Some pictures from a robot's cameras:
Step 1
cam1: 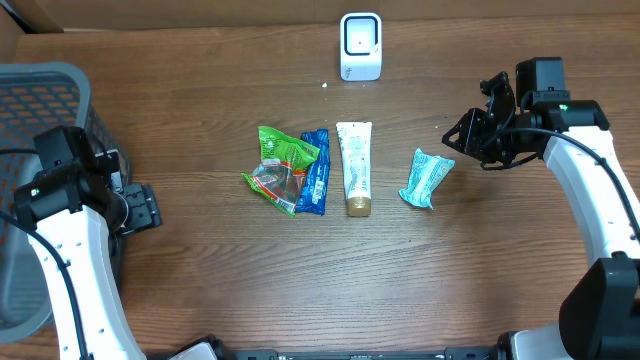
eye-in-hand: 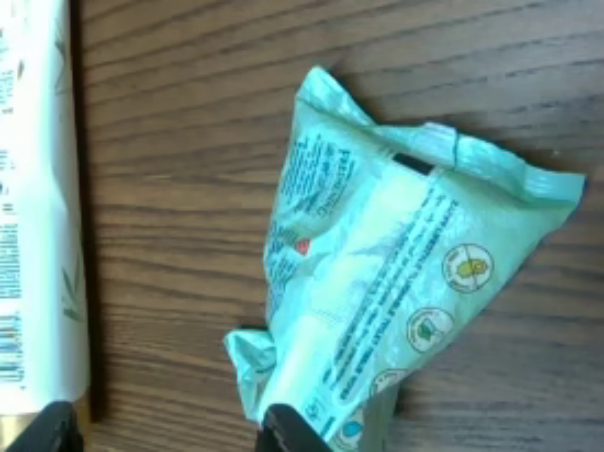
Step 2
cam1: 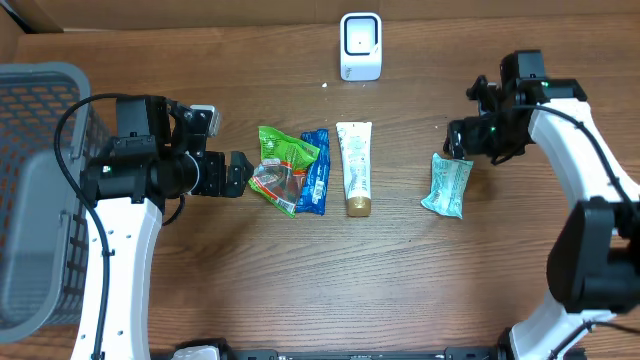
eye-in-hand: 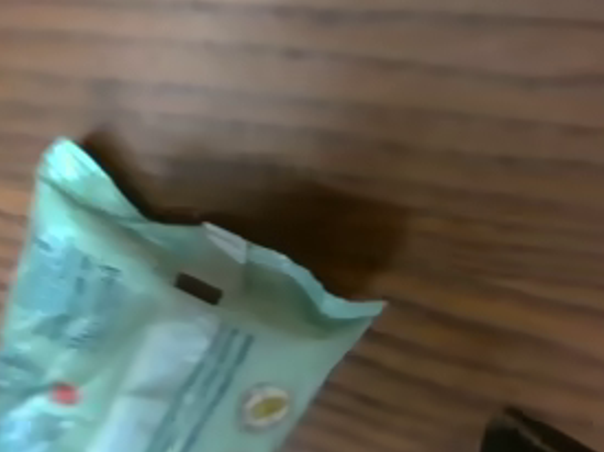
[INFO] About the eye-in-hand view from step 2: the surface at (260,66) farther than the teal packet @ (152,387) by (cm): 3.0
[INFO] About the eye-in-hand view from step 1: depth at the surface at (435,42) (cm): 21.9
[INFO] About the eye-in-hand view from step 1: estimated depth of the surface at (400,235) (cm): 19.4
